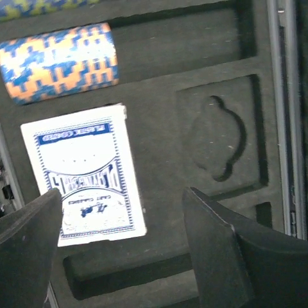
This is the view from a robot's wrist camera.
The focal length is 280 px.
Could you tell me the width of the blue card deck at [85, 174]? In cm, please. ~7cm.
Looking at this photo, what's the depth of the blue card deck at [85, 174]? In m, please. ~0.19m.
